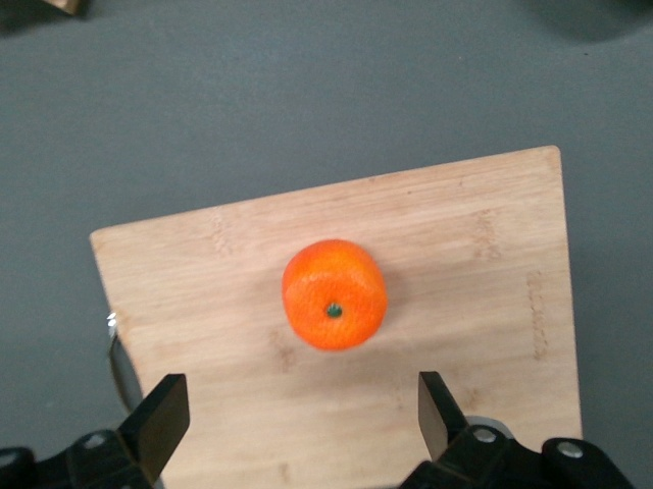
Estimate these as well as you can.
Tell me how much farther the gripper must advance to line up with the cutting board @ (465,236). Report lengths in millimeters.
Measured along the approach axis, the fingertips are short of the cutting board @ (465,236) by 117 millimeters.

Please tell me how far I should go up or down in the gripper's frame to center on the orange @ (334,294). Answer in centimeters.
The TCP, moving up or down in the end effector's frame to center on the orange @ (334,294), needs to go 3.0 centimeters up.

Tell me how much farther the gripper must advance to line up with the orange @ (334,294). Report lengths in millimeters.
Measured along the approach axis, the fingertips are short of the orange @ (334,294) by 68 millimeters.

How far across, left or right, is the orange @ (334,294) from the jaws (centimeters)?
The horizontal offset in the image from the tool tip to the orange @ (334,294) is 1.3 centimeters right.

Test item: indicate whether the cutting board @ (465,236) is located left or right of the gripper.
To grasp the cutting board @ (465,236), the jaws have to slide right.

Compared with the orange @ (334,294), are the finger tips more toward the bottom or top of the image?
The finger tips are nearer the bottom of the image than the orange @ (334,294).

